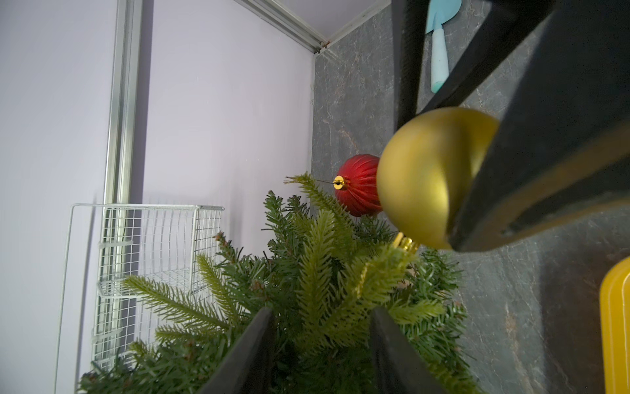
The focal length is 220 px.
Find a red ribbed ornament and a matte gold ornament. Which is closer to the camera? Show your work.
Red ribbed ornament: at (357, 191), depth: about 19.4 cm
Matte gold ornament: at (423, 178), depth: about 7.8 cm
Compare the depths: 7.8 < 19.4
Closer to the camera: matte gold ornament
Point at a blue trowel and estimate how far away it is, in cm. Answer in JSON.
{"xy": [439, 51], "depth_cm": 35.6}
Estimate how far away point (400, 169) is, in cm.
8.4
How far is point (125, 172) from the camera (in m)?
0.355
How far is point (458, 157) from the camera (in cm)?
7.4
